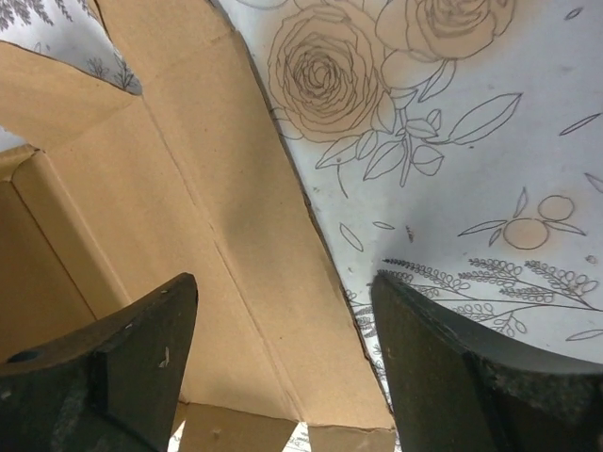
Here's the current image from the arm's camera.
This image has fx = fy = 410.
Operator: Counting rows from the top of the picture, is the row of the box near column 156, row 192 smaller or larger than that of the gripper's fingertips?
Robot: smaller
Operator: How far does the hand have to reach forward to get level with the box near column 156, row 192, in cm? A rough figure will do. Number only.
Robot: 5
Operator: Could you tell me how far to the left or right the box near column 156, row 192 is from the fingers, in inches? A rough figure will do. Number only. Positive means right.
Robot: -2
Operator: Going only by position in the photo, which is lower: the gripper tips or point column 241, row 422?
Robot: point column 241, row 422
